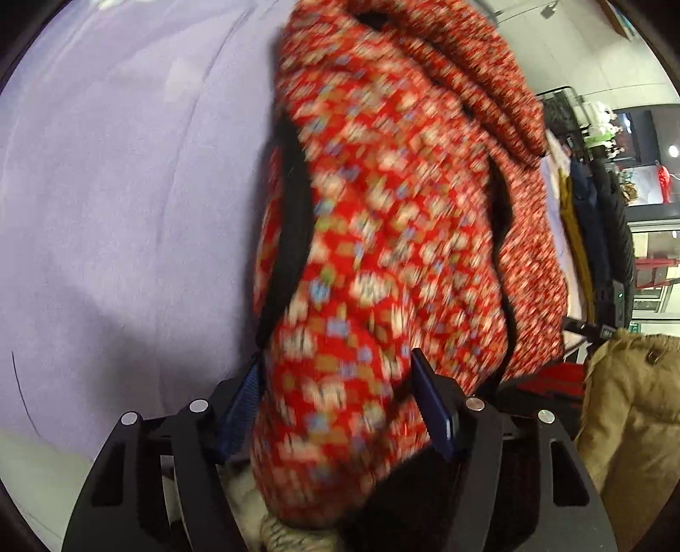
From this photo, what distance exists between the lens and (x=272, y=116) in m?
0.152

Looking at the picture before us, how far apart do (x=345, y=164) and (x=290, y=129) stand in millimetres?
37

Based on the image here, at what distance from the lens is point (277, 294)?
0.337 ft

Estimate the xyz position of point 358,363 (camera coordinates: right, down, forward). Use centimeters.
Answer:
(0.8, 3.1, 10.2)

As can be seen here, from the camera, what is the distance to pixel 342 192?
110 mm

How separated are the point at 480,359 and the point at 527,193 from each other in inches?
11.05

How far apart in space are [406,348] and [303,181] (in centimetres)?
8.8

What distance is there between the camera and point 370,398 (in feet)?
0.331

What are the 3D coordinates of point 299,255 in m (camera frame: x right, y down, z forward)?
(-0.015, -0.012, 0.101)

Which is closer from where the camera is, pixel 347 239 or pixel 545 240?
pixel 347 239

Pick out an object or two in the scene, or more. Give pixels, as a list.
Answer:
- lavender cloth (119, 204)
- tan coat sleeve (629, 424)

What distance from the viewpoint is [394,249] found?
4.98 inches

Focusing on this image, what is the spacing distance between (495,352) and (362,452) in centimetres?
16.8

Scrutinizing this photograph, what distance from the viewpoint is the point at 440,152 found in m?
0.152

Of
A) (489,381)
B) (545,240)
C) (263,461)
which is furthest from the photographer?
(545,240)

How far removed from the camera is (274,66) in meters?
0.150

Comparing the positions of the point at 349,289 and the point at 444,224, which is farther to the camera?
the point at 444,224

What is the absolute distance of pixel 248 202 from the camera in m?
0.145
